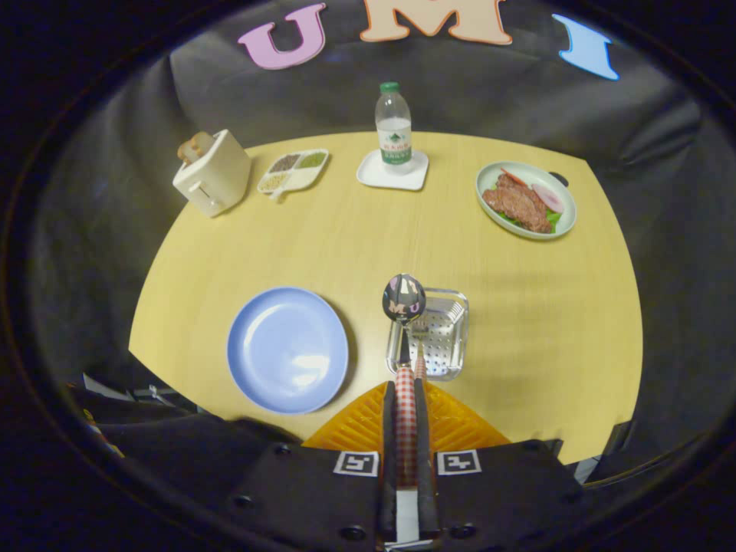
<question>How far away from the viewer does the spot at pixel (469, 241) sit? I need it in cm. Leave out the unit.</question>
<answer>37.6</answer>
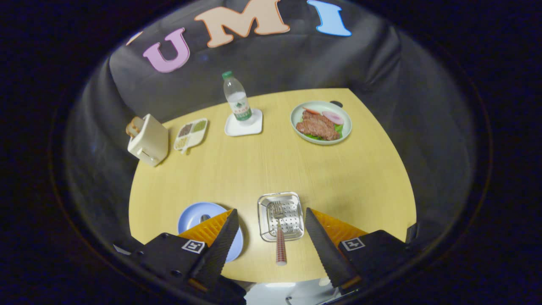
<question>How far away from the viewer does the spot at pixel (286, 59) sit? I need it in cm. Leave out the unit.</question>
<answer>44.5</answer>
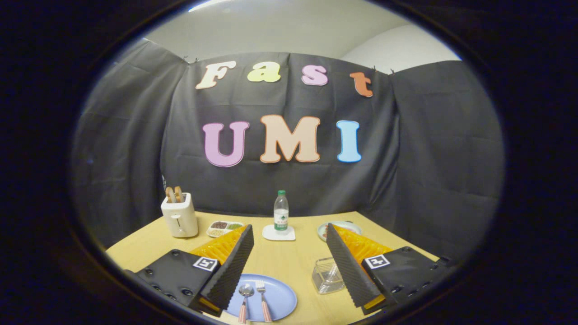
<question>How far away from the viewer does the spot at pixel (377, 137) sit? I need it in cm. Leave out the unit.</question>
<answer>85.3</answer>
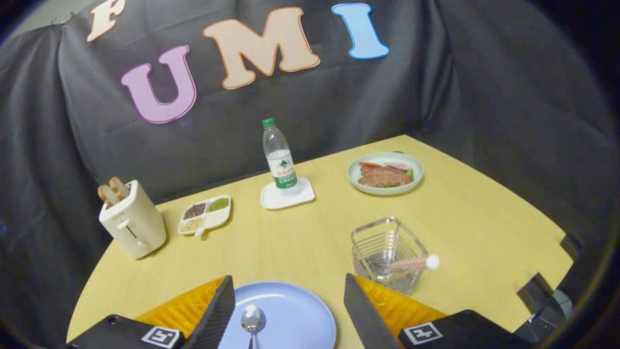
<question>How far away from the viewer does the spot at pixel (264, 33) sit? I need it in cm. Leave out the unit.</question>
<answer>62.0</answer>
